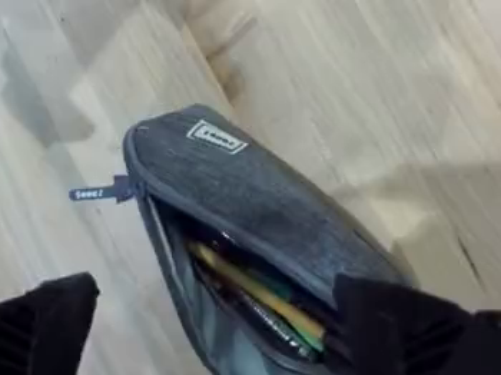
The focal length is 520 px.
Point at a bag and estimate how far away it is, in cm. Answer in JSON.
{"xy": [229, 206], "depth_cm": 30.6}
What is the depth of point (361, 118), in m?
0.355
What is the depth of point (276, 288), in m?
0.350
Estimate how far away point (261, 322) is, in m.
0.361
